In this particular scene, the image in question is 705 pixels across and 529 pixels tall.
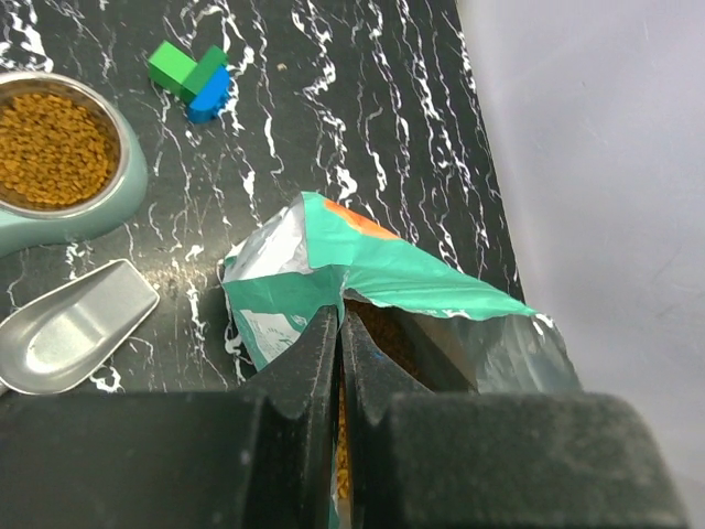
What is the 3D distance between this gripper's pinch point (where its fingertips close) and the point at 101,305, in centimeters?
34.7

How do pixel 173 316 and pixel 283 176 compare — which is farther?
pixel 283 176

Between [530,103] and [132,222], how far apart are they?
21.81 inches

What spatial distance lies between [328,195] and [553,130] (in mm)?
328

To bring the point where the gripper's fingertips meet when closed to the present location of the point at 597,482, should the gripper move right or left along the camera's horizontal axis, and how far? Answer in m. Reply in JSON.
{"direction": "right", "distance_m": 0.020}

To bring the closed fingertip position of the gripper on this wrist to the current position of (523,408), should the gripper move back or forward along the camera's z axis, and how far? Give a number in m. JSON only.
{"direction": "back", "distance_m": 0.116}

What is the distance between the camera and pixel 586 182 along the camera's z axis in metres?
0.558

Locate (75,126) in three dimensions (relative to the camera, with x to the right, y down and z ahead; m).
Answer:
(-0.254, -0.134, 0.402)

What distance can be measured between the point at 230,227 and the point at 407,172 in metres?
0.257

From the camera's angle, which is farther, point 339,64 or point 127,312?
point 339,64

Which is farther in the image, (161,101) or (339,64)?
(339,64)

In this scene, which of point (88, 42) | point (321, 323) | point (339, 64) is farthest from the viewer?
point (339, 64)

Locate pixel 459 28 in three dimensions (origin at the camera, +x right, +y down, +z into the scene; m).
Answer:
(0.183, -0.379, 0.676)

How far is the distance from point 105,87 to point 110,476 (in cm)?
52.6

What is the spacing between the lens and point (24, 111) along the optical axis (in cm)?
38.6

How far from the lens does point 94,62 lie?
0.451m

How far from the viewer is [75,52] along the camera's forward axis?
17.50 inches

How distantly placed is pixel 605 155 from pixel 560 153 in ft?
0.217

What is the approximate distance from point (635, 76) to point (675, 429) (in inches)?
23.49

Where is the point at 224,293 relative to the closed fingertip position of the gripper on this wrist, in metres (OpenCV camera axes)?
(-0.130, 0.010, 0.325)

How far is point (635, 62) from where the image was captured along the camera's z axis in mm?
486

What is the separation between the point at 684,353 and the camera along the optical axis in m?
0.489

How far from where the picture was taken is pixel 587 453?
0.031 metres

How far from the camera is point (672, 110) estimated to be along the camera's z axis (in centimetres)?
45.8

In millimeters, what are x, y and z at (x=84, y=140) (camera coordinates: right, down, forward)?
(-250, -123, 411)

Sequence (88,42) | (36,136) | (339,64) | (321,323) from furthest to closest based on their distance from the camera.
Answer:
1. (339,64)
2. (88,42)
3. (36,136)
4. (321,323)

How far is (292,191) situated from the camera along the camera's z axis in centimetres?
52.4
